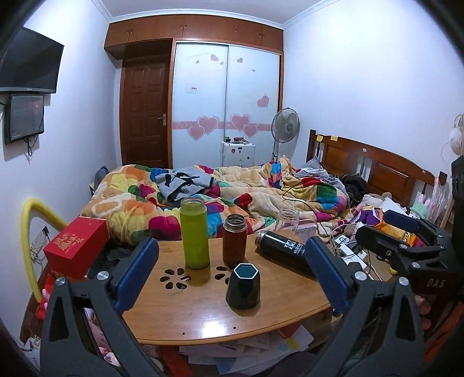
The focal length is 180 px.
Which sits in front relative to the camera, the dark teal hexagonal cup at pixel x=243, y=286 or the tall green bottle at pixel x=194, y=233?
dark teal hexagonal cup
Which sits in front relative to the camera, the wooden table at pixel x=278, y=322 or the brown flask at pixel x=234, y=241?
wooden table
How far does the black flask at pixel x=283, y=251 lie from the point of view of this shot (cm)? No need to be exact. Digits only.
44
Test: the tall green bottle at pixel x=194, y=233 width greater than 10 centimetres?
No
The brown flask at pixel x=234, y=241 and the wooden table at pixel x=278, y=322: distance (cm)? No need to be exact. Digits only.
22
